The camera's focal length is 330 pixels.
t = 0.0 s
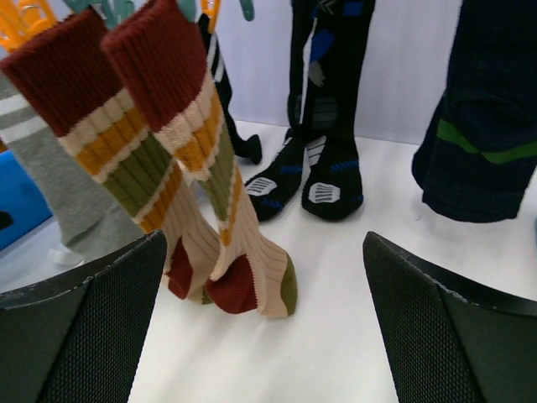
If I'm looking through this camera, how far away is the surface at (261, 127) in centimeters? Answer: Approximately 69.3 centimetres.
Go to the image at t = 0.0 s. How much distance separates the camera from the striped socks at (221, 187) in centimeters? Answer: Close to 17.9 centimetres.
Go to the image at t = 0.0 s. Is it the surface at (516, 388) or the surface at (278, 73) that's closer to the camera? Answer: The surface at (516, 388) is in front.
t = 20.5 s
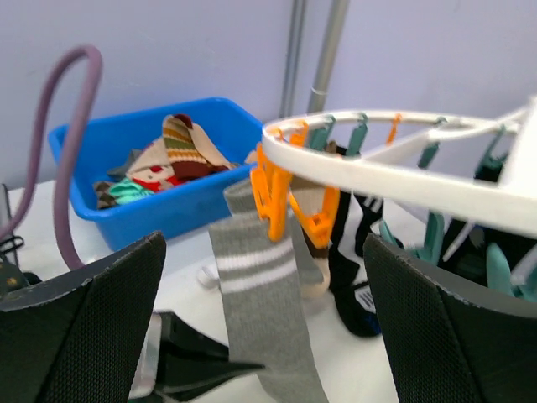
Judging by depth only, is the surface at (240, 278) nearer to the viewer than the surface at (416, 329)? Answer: no
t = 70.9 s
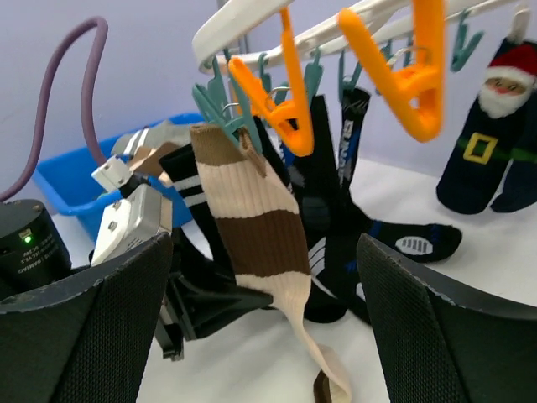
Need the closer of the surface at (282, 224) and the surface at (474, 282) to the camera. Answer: The surface at (282, 224), by the look of it.
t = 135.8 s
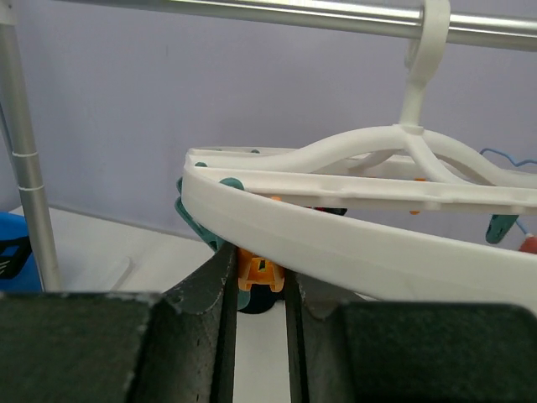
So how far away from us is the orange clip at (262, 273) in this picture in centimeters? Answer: About 12.4 centimetres.
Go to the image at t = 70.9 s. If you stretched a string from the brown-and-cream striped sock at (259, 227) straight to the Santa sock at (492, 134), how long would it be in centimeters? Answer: About 35.5 centimetres.
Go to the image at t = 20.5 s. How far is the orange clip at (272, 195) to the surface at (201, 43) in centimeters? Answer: Roughly 62.1 centimetres in a straight line.
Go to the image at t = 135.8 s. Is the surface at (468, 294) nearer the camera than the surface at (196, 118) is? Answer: yes
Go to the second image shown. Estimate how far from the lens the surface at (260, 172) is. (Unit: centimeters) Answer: I'd estimate 27.2 centimetres.
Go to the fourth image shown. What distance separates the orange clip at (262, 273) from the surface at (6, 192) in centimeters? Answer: It comes to 88.9 centimetres.
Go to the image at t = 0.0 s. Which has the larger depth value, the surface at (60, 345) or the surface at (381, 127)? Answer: The surface at (381, 127) is the farther one.
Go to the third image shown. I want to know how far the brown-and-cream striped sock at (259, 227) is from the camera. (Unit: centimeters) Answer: Around 26.4 centimetres.
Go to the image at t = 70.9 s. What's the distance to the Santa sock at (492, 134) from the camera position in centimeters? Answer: 42.4 centimetres, roughly.
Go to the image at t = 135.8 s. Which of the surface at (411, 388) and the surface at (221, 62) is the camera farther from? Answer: The surface at (221, 62).
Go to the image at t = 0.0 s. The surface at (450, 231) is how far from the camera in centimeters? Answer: The depth is 40.4 centimetres.
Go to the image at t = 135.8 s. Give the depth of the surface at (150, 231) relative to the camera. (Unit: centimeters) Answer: The depth is 72.9 centimetres.
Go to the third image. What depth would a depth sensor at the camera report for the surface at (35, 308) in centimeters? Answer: I'd estimate 6.3 centimetres.
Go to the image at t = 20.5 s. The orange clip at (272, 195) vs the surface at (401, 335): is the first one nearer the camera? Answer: no
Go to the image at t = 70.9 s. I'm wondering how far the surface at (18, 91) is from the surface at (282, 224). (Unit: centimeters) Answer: It's about 67.4 centimetres.
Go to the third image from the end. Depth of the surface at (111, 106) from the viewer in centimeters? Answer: Close to 70.7 centimetres.
